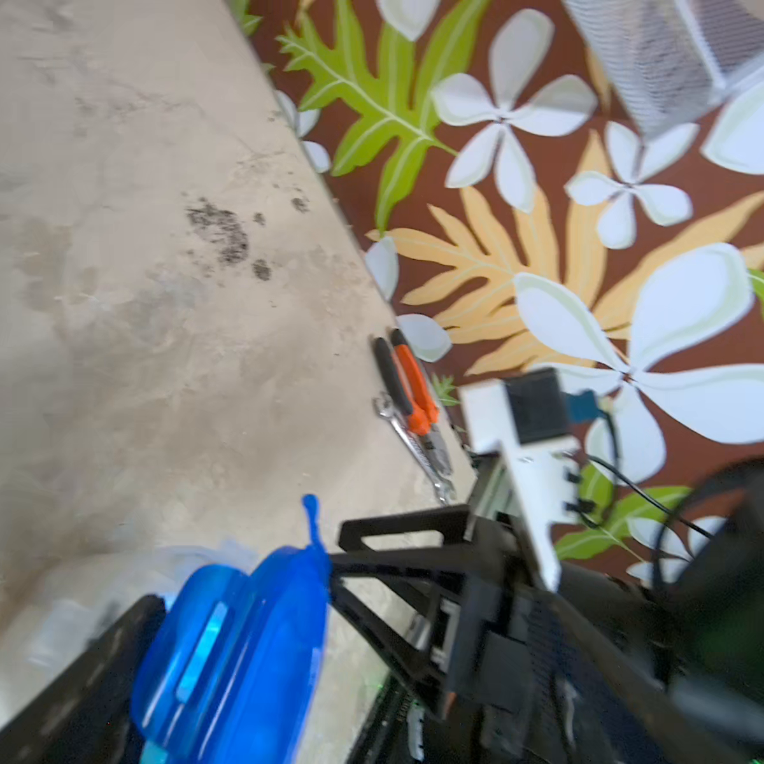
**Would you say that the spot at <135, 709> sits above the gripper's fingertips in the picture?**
no

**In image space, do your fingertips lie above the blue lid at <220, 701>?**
yes

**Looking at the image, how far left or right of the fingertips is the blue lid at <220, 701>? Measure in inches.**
left by 1.0

